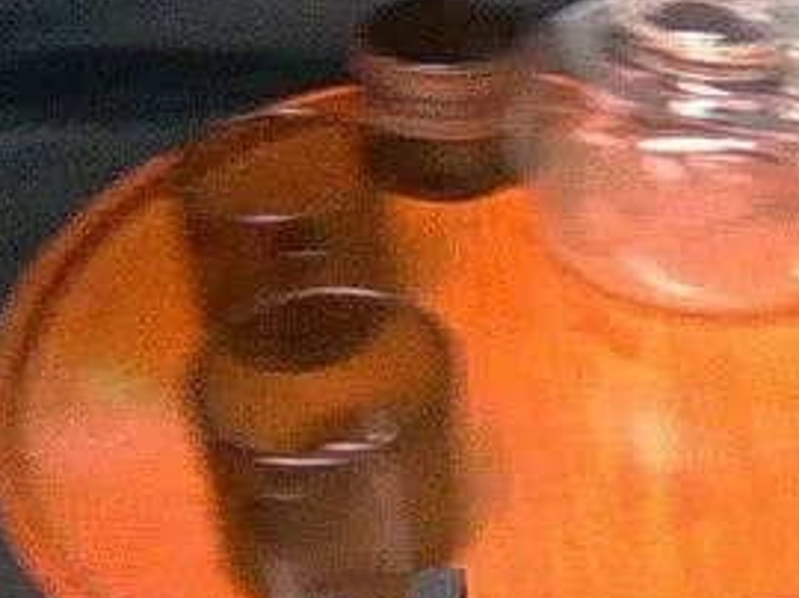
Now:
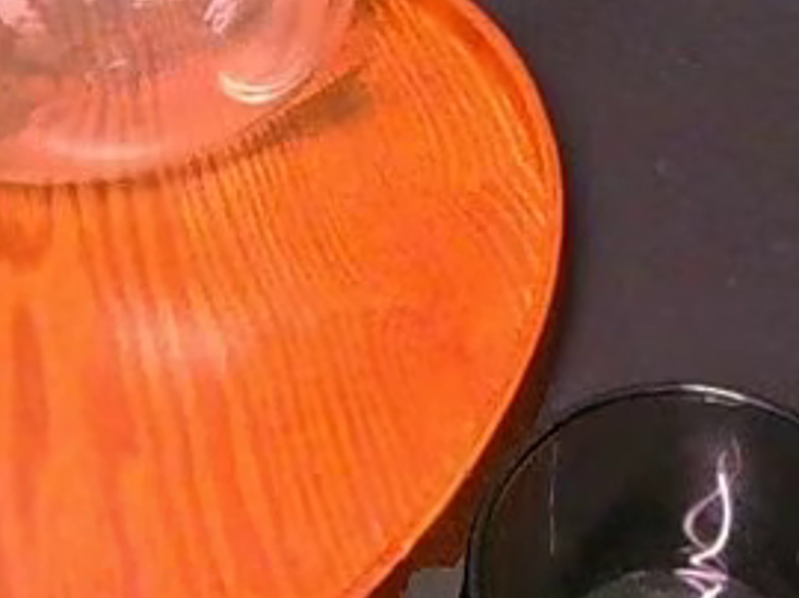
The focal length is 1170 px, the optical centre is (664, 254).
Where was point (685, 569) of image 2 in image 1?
out of view
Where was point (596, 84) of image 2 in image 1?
out of view
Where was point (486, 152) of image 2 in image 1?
out of view
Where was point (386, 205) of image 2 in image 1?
out of view
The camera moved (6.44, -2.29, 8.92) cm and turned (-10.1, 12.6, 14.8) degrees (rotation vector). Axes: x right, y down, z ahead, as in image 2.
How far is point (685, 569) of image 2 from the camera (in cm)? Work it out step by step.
Same point in image 1: out of view, so can't triangulate
Depth ≈ 22.8 cm
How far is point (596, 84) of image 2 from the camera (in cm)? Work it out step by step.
Same point in image 1: out of view, so can't triangulate
Depth ≈ 35.8 cm
